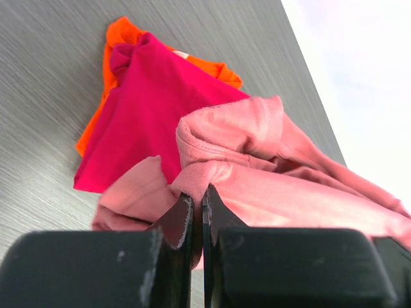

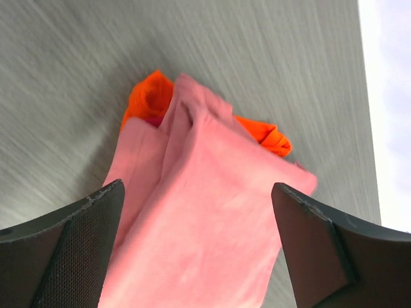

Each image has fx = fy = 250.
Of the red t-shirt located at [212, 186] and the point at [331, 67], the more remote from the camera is the point at [331, 67].
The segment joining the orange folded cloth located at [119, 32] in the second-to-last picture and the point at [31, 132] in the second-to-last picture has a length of 6 in.
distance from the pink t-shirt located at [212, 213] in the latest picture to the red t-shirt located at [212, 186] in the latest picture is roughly 1 in
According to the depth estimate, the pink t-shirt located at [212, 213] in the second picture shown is 9 in from the camera.
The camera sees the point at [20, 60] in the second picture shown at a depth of 7 in.
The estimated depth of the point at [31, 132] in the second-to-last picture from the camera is 11 in.
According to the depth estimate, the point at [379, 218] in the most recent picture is 26 in from the camera.
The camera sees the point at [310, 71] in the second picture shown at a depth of 13 in.
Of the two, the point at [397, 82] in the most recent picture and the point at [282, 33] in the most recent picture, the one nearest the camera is the point at [282, 33] in the most recent picture.
